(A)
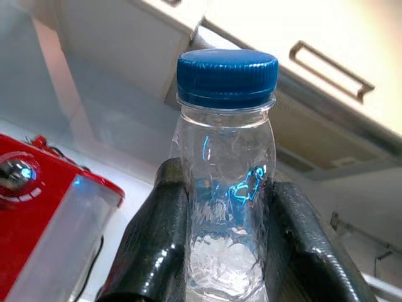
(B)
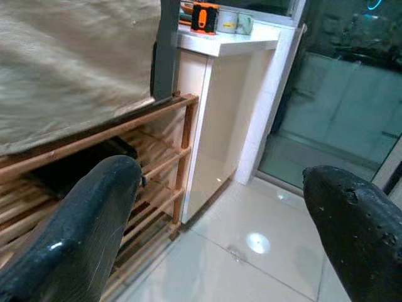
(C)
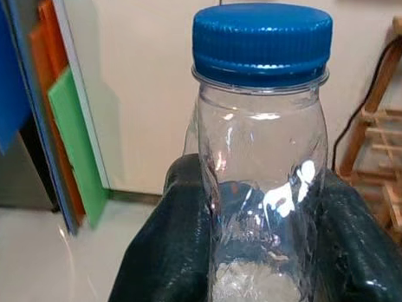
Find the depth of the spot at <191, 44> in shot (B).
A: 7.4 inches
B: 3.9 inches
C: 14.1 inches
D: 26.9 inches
D: 26.9 inches

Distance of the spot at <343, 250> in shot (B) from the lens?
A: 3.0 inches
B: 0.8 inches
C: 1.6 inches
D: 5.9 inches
A: 3.0 inches

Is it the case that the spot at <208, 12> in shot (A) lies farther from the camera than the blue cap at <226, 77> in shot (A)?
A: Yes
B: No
A: Yes

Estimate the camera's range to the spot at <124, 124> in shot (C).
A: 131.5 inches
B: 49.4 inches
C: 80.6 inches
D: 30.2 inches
D: 30.2 inches

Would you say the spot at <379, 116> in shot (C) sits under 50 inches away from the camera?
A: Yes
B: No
A: Yes

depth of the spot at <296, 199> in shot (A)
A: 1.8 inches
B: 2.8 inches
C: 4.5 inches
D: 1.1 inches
B: 2.8 inches

